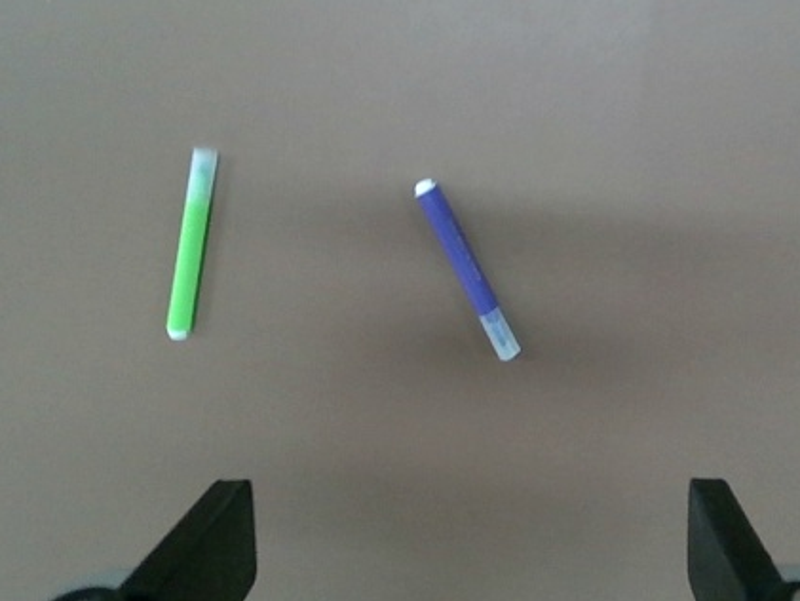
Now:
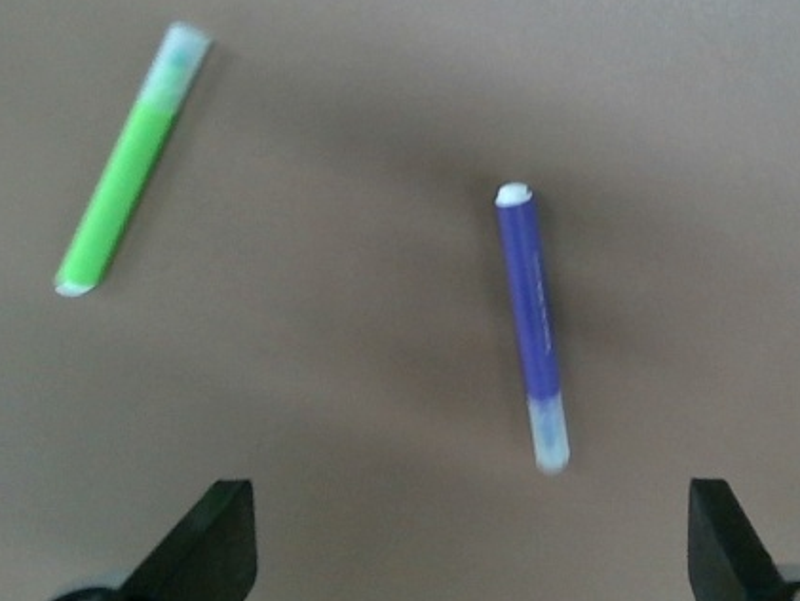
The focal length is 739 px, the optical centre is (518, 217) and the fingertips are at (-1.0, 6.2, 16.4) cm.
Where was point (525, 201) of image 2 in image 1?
[432, 188]
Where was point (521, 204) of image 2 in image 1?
[430, 190]
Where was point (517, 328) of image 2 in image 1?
[455, 271]
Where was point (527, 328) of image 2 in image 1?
[460, 268]
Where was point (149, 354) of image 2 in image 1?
[237, 366]
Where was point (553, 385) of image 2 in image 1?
[491, 302]
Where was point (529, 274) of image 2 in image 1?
[449, 233]
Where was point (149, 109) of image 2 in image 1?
[193, 204]
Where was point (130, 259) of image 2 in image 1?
[208, 307]
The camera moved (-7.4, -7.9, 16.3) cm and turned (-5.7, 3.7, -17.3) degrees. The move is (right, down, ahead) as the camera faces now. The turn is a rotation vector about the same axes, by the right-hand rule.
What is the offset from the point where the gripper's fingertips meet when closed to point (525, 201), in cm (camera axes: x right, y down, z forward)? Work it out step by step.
Match in image 1: (432, 188)
Lens distortion: small
Without the rotation = (432, 188) rotated by (5.7, -3.7, 17.3) degrees = (407, 82)
Shift in y = 82 - 201 = -119 px
Pixels from centre = 82 - 217 = -135 px
Depth = (focal length * move down - pixels from centre * move ahead) / shift = (739 * (-7.9) - (-135) * 16.3) / (-119) = (-5838.1 - (-2200.5)) / (-119) = -3637.6 / (-119) = 30.6 cm
Right of the camera = (x - centre x) * depth / focal length = (525 - 518) * 30.6 / 739 = 0.3 cm
Down from the camera = (y - centre y) * depth / focal length = (201 - 217) * 30.6 / 739 = -0.7 cm
Offset = (right, down, depth) - fingertips = (0.3, -0.7, 30.6) - (-1.0, 6.2, 16.4) = (1.3, -6.9, 14.2) cm
Between the fingers? no
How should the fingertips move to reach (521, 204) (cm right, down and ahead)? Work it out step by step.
Match in image 1: (430, 190)
Lens distortion: small
Without the rotation = (430, 190) rotated by (5.7, -3.7, 17.3) degrees = (404, 84)
Shift in y = 84 - 204 = -120 px
Pixels from centre = 84 - 217 = -133 px
Depth = (focal length * move down - pixels from centre * move ahead) / shift = (739 * (-7.9) - (-133) * 16.3) / (-120) = (-5838.1 - (-2167.9)) / (-120) = -3670.2 / (-120) = 30.6 cm
Right of the camera = (x - centre x) * depth / focal length = (521 - 518) * 30.6 / 739 = 0.1 cm
Down from the camera = (y - centre y) * depth / focal length = (204 - 217) * 30.6 / 739 = -0.5 cm
Offset = (right, down, depth) - fingertips = (0.1, -0.5, 30.6) - (-1.0, 6.2, 16.4) = (1.1, -6.7, 14.2) cm
Between the fingers? no
